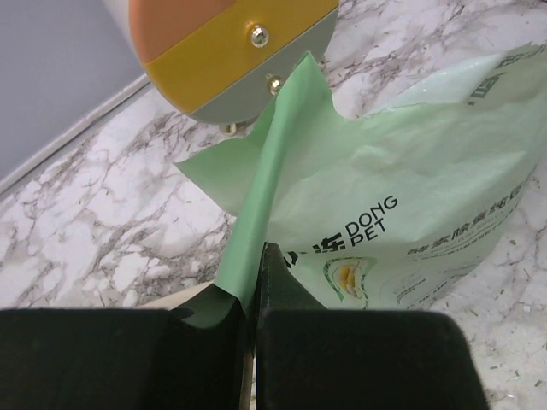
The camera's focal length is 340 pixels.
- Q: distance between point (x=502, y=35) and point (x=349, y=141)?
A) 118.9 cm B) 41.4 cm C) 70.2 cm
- B) 41.4 cm
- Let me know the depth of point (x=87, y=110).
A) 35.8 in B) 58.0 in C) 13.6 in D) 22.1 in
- D) 22.1 in
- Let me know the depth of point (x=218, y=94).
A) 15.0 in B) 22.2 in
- A) 15.0 in
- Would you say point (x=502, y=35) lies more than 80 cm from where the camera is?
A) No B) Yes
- A) No
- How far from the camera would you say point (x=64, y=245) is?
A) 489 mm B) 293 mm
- A) 489 mm
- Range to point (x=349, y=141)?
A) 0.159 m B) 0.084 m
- A) 0.159 m
